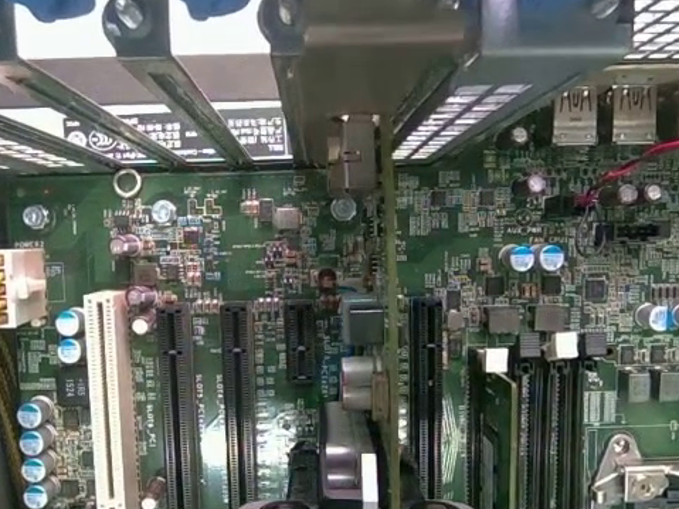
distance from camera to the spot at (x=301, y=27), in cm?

7.5cm

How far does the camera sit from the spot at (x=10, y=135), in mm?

119mm

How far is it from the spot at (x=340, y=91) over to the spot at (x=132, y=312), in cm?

11.4cm

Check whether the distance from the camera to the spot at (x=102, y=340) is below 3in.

no

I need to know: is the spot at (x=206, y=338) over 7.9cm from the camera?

yes

